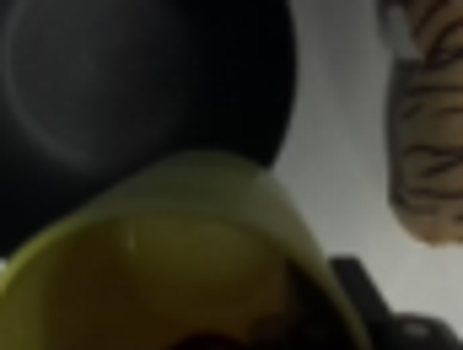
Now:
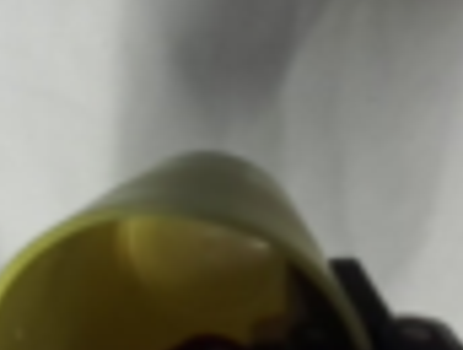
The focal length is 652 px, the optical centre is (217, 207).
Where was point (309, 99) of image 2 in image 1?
hidden
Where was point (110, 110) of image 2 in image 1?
out of view
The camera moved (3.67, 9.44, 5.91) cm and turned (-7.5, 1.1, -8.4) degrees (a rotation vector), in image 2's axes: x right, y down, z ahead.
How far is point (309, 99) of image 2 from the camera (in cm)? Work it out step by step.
Match in image 1: hidden, so can't triangulate
Depth by eye: about 31.3 cm
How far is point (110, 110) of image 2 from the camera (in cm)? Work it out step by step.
Match in image 1: out of view, so can't triangulate
Depth by eye: about 31.6 cm
